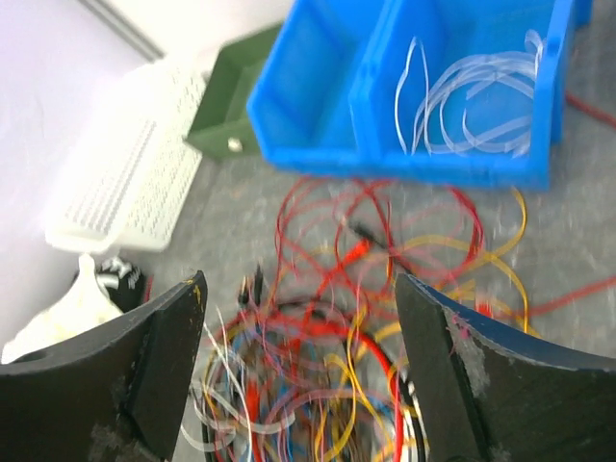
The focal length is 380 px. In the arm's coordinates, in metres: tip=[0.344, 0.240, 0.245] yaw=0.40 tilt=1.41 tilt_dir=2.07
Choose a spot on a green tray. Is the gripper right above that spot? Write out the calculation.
Green tray: at (221, 134)
Where the gripper would land: (448, 368)
Offset right in the picture ≈ -0.234 m
Offset up in the picture ≈ 0.335 m
Picture right, in the arm's axes = (cos(yaw), sin(yaw)) = (cos(0.40), sin(0.40)) = (0.921, 0.389)
Picture up, in the arm's axes = (-sin(yaw), cos(yaw)) = (-0.389, 0.921)
Move = offset right × picture right + offset up × picture up = -0.234 × (0.921, 0.389) + 0.335 × (-0.389, 0.921) = (-0.346, 0.218) m
New position = tip + move = (0.344, 0.240) + (-0.346, 0.218) = (-0.002, 0.458) m
Distance to move = √((-0.346)² + 0.218²) = 0.409 m
Lined up (within 0.02 m)? 0.409 ≥ 0.02, so no
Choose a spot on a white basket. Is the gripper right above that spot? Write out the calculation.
White basket: at (133, 216)
Where the gripper would land: (448, 368)
Offset right in the picture ≈ -0.363 m
Offset up in the picture ≈ 0.227 m
Picture right, in the arm's axes = (cos(yaw), sin(yaw)) = (cos(0.40), sin(0.40)) = (0.921, 0.389)
Picture up, in the arm's axes = (-sin(yaw), cos(yaw)) = (-0.389, 0.921)
Move = offset right × picture right + offset up × picture up = -0.363 × (0.921, 0.389) + 0.227 × (-0.389, 0.921) = (-0.423, 0.068) m
New position = tip + move = (0.344, 0.240) + (-0.423, 0.068) = (-0.079, 0.308) m
Distance to move = √((-0.423)² + 0.068²) = 0.428 m
Lined up (within 0.02 m)? 0.428 ≥ 0.02, so no
